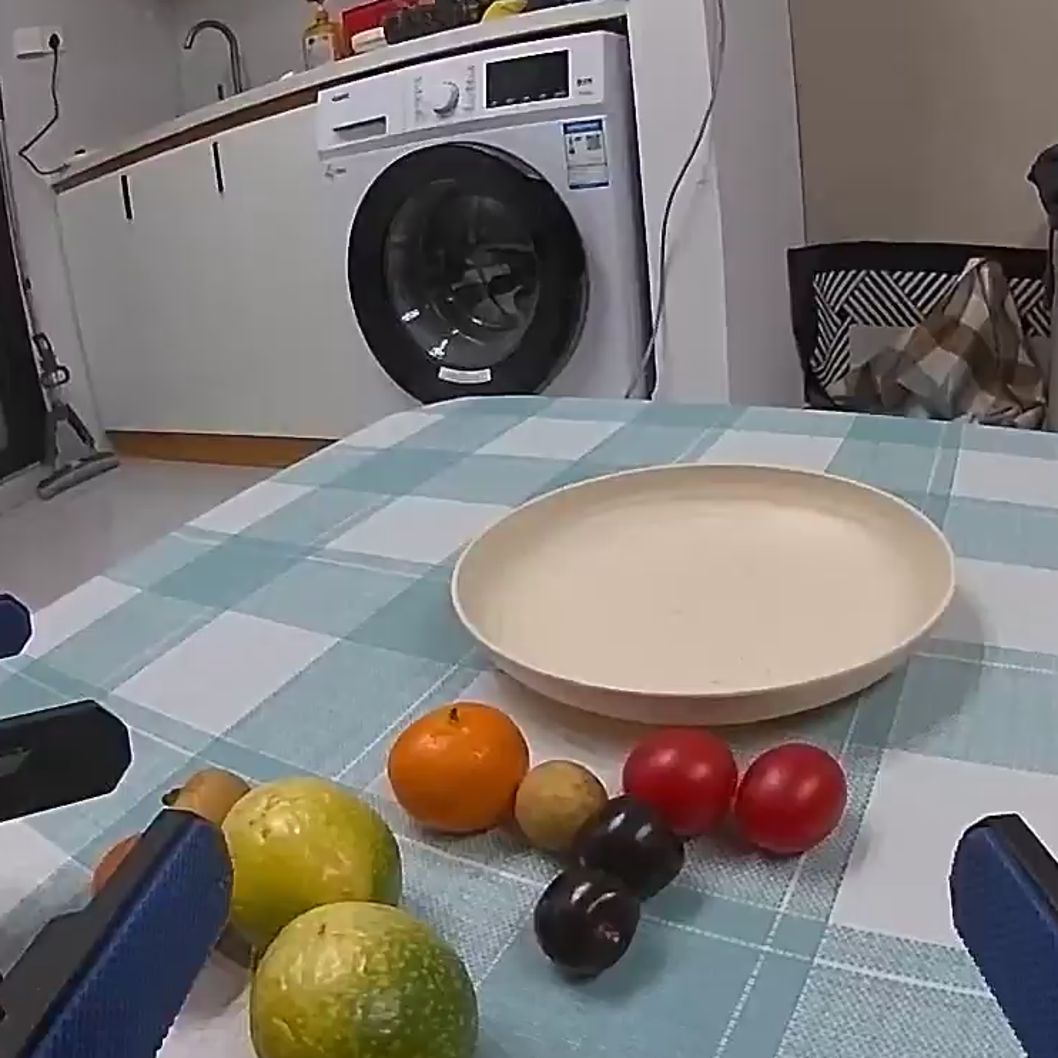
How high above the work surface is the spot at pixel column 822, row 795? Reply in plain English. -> Its height is 2.2 cm.
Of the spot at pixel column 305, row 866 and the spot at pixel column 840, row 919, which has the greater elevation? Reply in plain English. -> It's the spot at pixel column 305, row 866.
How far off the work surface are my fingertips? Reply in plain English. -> The tips are 8.4 cm up.
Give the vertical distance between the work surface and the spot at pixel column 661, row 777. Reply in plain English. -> It's 2.5 cm up.
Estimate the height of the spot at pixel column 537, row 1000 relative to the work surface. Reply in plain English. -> It's 0.0 cm up.
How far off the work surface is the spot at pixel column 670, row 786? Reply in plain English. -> It's 2.3 cm up.
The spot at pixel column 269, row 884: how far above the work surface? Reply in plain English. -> It's 4.0 cm up.
